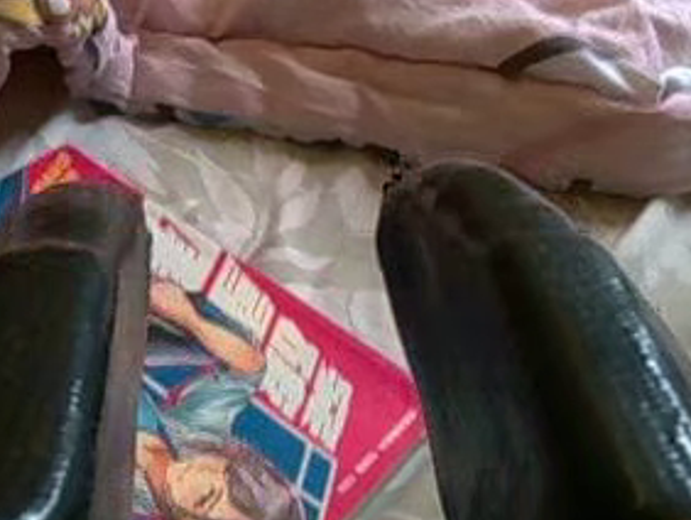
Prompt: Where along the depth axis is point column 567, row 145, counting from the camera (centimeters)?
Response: 47

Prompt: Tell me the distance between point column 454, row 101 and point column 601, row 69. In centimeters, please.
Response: 7

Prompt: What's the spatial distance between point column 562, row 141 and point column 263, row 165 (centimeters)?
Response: 14

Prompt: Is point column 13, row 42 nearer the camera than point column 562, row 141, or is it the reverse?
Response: point column 13, row 42

